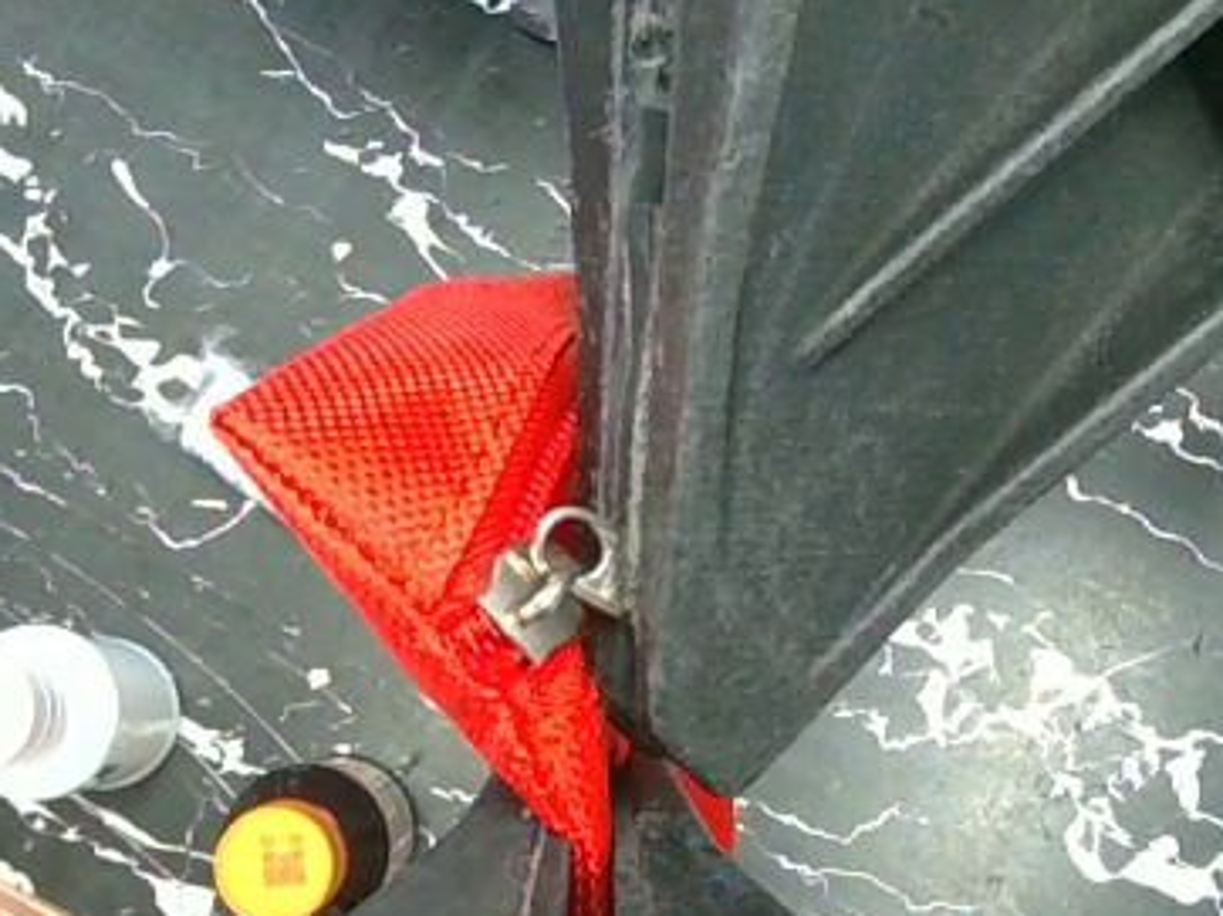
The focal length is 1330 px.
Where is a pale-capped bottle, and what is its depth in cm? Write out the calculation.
Position in the image: (62, 711)
Edge pixels: (23, 623), (67, 796)
Span in pixels = sqrt((67 - 23)**2 + (796 - 623)**2) = 179 px
Actual span ~ 4.7 cm
Distance = focal length * actual span / span in pixels = 1330 * 4.7 / 179 = 34.9 cm
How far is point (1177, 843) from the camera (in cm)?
41.5
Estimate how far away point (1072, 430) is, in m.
0.11
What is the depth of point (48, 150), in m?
0.42
